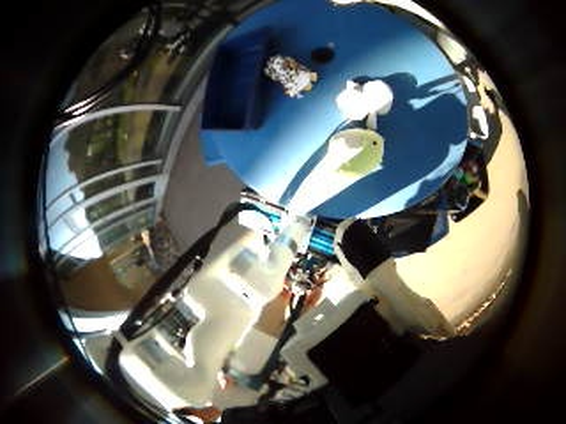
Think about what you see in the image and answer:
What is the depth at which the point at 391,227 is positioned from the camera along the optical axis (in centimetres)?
57.9

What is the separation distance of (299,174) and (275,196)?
0.130m

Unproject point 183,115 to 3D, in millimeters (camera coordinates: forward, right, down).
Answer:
(1318, -1349, -1262)

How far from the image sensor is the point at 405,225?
539 millimetres

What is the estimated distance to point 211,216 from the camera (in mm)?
1942

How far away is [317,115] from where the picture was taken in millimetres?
340

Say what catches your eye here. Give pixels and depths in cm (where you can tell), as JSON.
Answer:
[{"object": "container", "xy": [236, 87]}, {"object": "white toy", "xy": [365, 96], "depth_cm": 21.4}, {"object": "green toy", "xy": [363, 154], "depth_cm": 24.6}, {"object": "bench", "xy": [416, 133]}]

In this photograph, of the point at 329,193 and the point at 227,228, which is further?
the point at 227,228

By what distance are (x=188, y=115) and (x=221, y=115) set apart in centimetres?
168.9

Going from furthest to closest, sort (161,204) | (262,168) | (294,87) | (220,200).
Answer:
1. (161,204)
2. (220,200)
3. (262,168)
4. (294,87)

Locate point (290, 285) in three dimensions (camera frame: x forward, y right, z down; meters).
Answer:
(0.757, 0.053, 0.472)

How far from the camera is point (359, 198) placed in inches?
14.71

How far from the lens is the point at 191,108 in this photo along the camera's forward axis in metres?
1.318

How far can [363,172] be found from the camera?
0.267 m

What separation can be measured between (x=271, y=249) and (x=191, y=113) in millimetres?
2158

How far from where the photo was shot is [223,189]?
1640mm

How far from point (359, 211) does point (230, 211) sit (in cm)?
38.9
